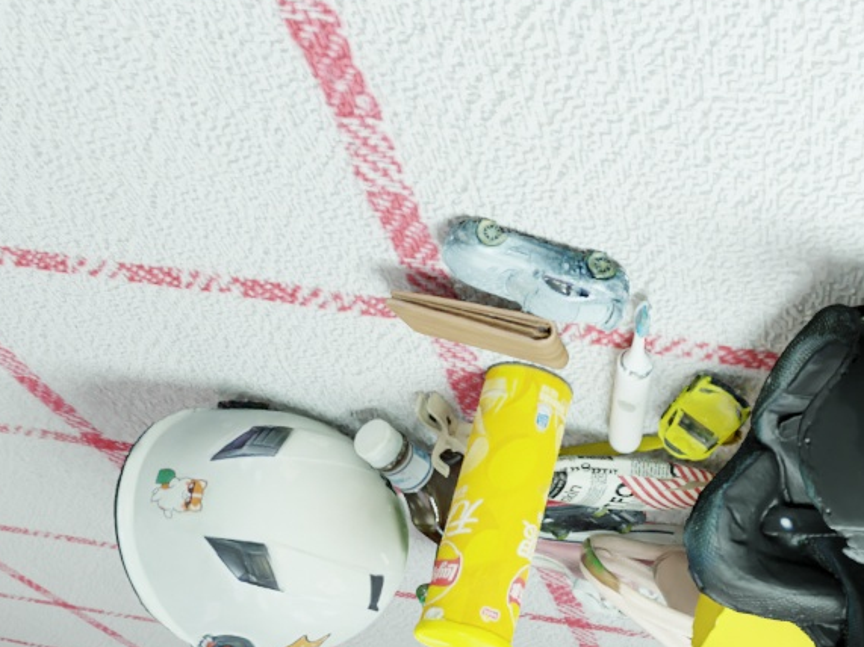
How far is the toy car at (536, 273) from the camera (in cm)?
86.5
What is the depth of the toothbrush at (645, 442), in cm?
111.1
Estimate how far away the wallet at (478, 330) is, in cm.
94.2
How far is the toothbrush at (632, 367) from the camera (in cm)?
98.5
